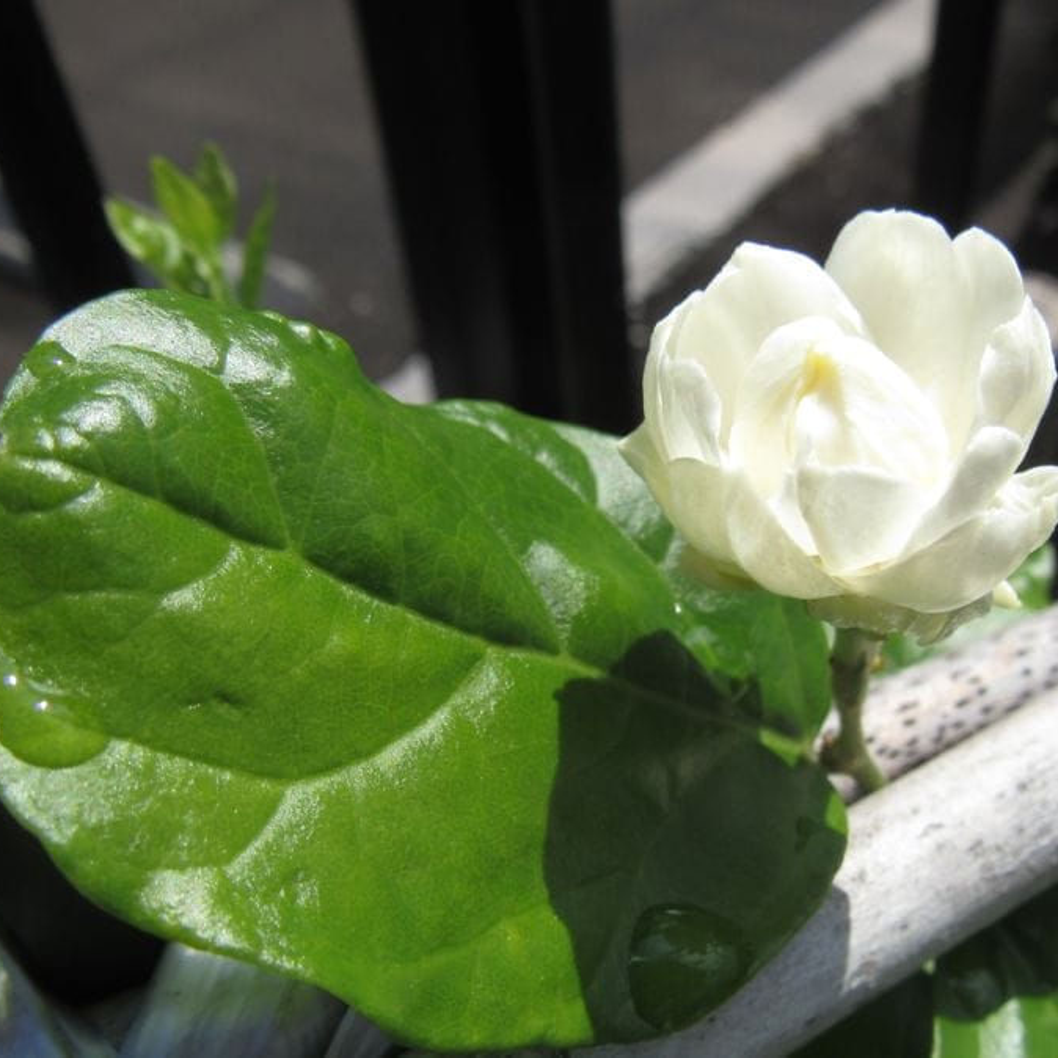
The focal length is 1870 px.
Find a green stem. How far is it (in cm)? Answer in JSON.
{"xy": [850, 707], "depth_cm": 13.9}
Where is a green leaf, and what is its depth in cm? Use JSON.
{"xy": [360, 691], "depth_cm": 10.9}
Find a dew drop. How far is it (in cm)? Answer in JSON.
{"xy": [682, 964], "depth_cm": 11.8}
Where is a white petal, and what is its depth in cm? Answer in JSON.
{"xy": [977, 548], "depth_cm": 11.5}
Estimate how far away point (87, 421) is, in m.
0.102
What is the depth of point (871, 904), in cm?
13.2
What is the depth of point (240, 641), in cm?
10.5
